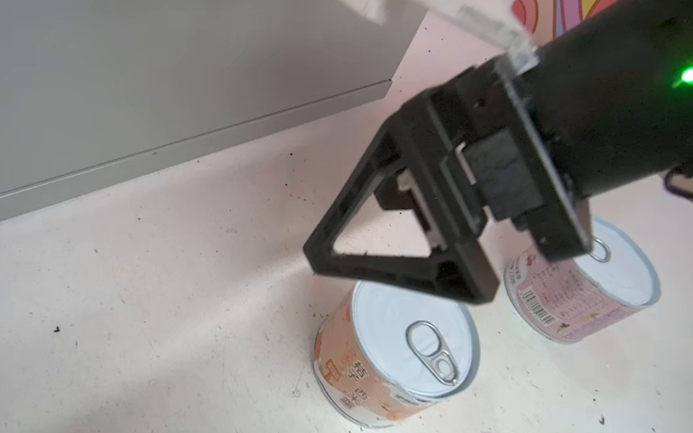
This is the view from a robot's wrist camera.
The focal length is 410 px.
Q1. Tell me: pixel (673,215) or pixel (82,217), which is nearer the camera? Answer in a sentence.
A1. In the depth comparison of pixel (673,215) and pixel (82,217), the closer one is pixel (82,217).

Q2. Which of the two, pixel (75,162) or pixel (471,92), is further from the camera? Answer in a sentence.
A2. Measured from the camera, the farther of pixel (75,162) and pixel (471,92) is pixel (75,162).

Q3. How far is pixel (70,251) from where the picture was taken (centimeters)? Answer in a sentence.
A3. The camera sees pixel (70,251) at a depth of 22.8 centimeters.

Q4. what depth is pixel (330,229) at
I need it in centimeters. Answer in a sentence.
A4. The estimated depth of pixel (330,229) from the camera is 17.9 centimeters.

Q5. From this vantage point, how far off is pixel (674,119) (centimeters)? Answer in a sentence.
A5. Pixel (674,119) lies at roughly 14.4 centimeters from the camera.

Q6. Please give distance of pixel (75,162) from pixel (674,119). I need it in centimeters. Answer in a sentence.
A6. The real-world distance between pixel (75,162) and pixel (674,119) is approximately 28.3 centimeters.

